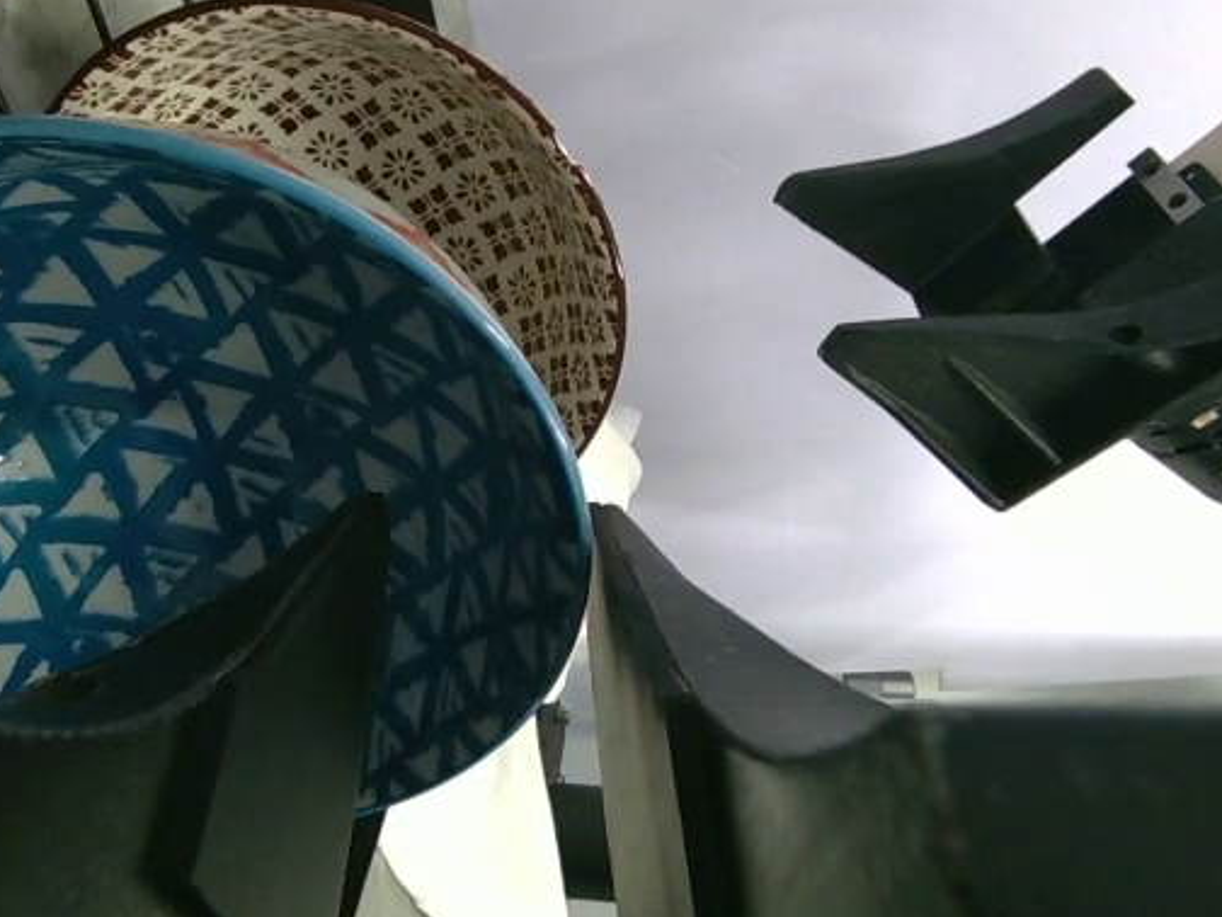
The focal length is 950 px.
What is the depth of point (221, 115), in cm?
18.1
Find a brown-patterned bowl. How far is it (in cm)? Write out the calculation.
Position in the image: (350, 86)
Edges: (161, 17), (624, 315)
Size in pixels = sqrt((624 - 161)**2 + (315 - 17)**2) = 551 px
True size ~ 9.3 cm
Distance from the camera = focal length * true size / size in pixels = 950 * 9.3 / 551 = 16.0 cm
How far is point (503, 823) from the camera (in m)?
0.451
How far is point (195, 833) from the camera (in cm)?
6.4
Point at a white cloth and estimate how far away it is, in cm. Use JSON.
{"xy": [469, 847], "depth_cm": 43.3}
